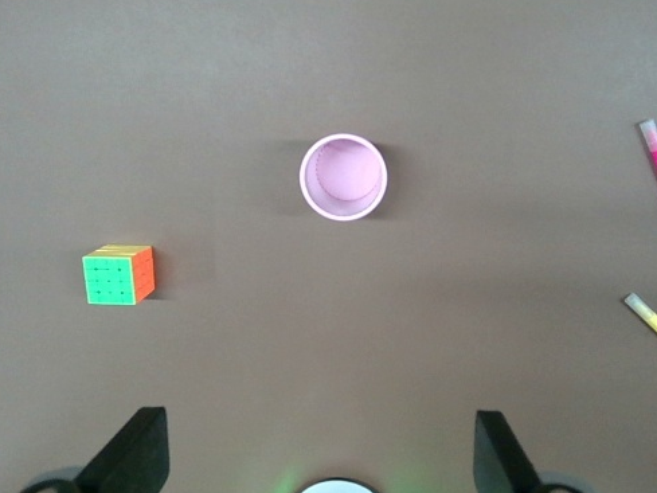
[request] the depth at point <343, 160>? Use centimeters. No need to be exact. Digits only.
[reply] 62
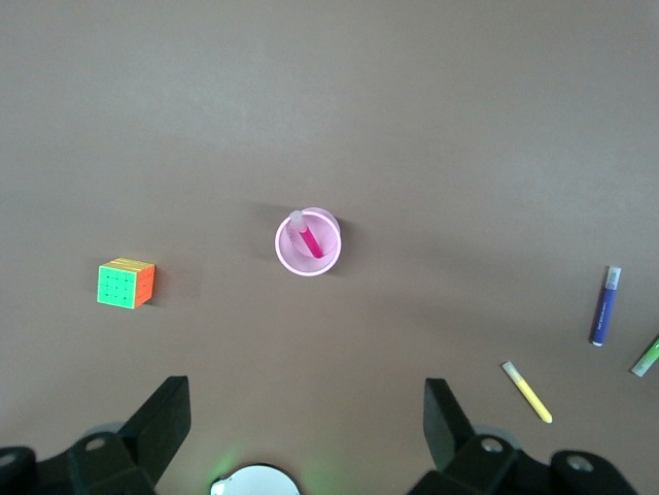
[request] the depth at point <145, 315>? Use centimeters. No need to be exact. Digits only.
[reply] 68
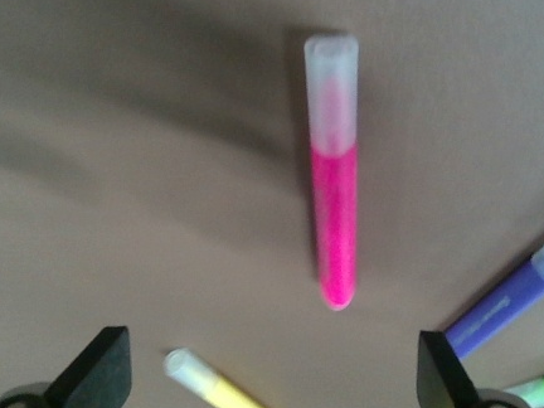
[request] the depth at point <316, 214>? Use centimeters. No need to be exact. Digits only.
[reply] 19
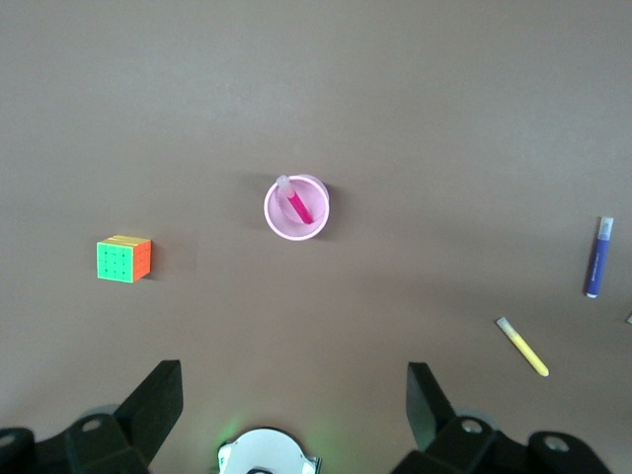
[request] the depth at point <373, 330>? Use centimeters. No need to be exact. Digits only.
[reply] 67
